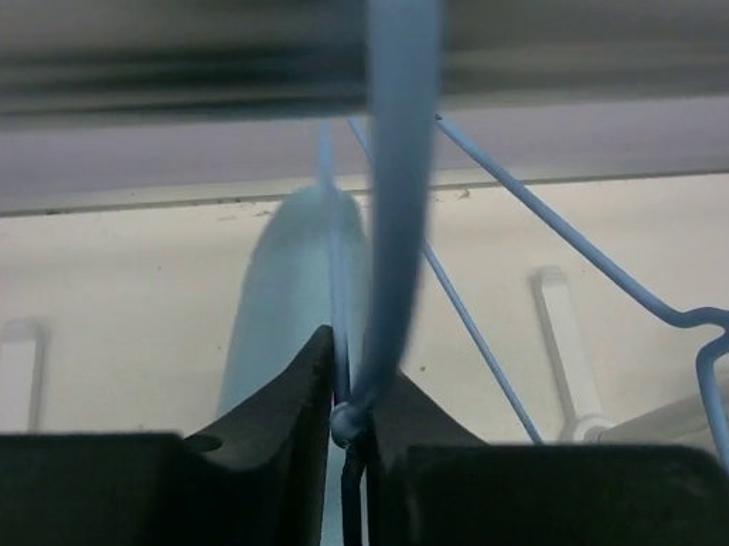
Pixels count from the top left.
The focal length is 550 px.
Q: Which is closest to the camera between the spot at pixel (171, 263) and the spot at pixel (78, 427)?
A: The spot at pixel (78, 427)
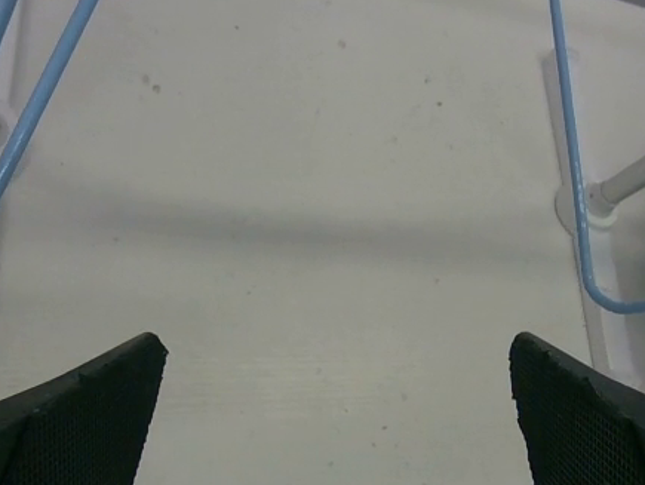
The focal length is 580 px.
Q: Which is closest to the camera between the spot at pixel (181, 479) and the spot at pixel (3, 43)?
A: The spot at pixel (181, 479)
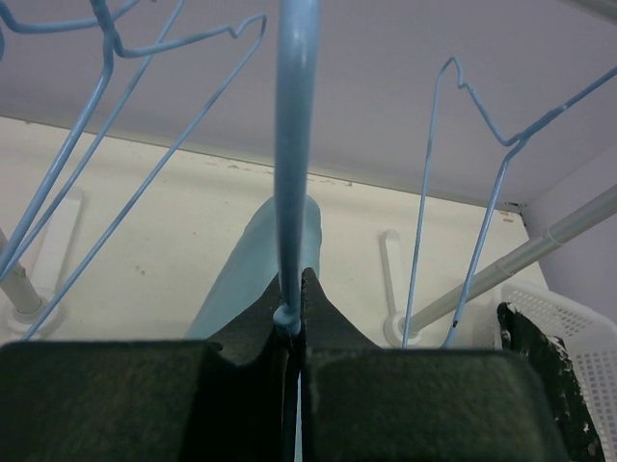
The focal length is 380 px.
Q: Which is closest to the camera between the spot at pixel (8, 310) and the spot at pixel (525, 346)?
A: The spot at pixel (8, 310)
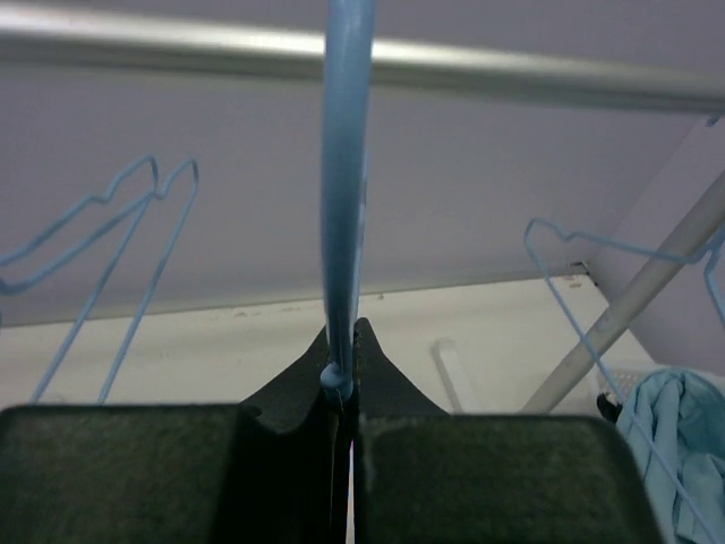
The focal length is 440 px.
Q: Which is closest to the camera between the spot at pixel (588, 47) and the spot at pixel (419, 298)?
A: The spot at pixel (588, 47)
